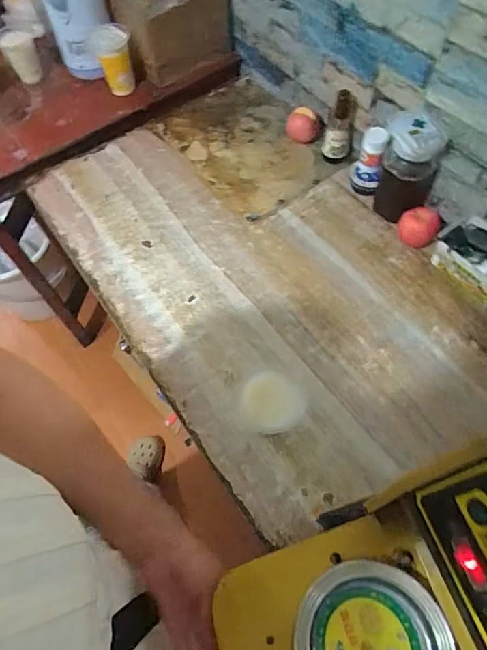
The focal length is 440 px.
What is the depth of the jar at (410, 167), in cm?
74.9
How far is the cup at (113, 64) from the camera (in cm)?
94.9
